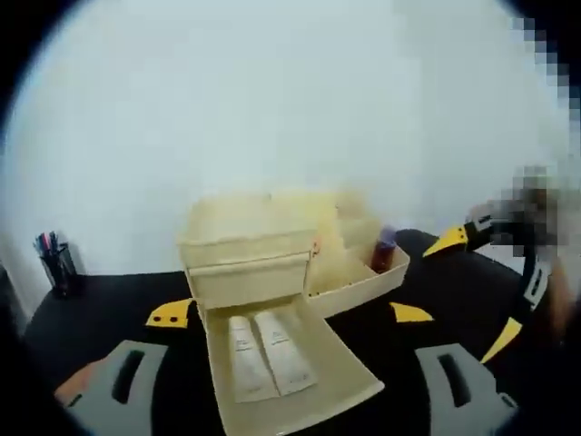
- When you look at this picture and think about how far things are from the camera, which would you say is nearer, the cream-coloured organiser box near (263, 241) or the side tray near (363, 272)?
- The cream-coloured organiser box.
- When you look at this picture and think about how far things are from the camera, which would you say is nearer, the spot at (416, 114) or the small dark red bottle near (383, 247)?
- The small dark red bottle near (383, 247).
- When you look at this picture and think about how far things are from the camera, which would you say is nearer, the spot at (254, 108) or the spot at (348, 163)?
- The spot at (254, 108).
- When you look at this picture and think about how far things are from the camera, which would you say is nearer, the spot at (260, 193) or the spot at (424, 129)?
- The spot at (260, 193).
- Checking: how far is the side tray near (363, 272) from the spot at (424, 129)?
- 0.597 m.
